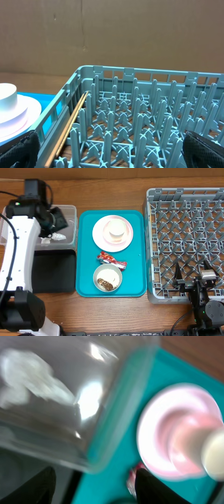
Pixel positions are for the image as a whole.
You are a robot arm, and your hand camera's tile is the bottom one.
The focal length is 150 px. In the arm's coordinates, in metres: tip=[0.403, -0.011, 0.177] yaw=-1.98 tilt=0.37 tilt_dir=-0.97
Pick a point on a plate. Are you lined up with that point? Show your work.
Plate: at (156, 438)
Where the gripper would land: (75, 425)
Gap right in the image ≈ 0.160 m
Gap up in the image ≈ -0.031 m
Image right, in the arm's axes = (cos(yaw), sin(yaw)) = (cos(-1.98), sin(-1.98)) = (-0.398, -0.917)
Image up, in the arm's axes = (-sin(yaw), cos(yaw)) = (0.917, -0.398)
Move = gap right × image right + gap up × image up = 0.160 × (-0.398, -0.917) + (-0.031) × (0.917, -0.398) = (-0.092, -0.134) m
New position = tip + move = (0.403, -0.011) + (-0.092, -0.134) = (0.311, -0.145) m
Distance to move = √((-0.092)² + (-0.134)²) = 0.163 m
Lined up (within 0.02 m)? 0.163 ≥ 0.02, so no
